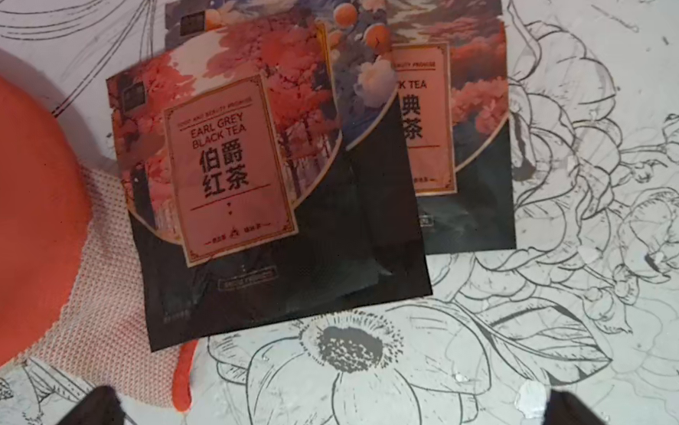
The image puts pixel <539, 129> at a depth of 7.3 in.
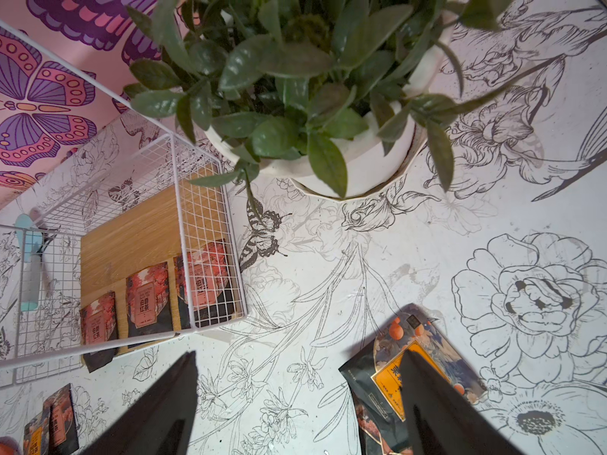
The image puts pixel <568, 64> at a depth of 8.5 in.
